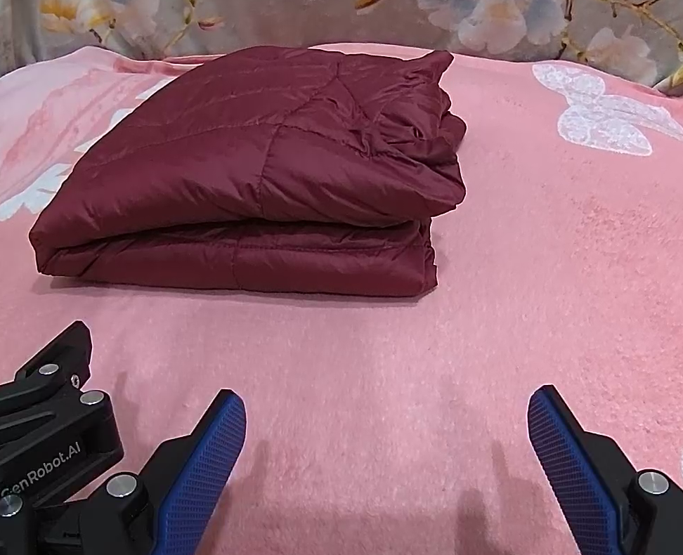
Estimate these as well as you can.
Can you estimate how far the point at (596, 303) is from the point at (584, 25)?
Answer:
The estimated distance from the point at (596, 303) to the point at (584, 25) is 0.537 meters.
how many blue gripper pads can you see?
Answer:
two
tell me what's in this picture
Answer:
a folded maroon quilted item sits on a soft pink cover, with a black and blue gripper at the bottom and floral fabric behind.
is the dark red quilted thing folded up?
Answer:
yes, it's folded into a thick stack.
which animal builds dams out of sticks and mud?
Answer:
a beaver
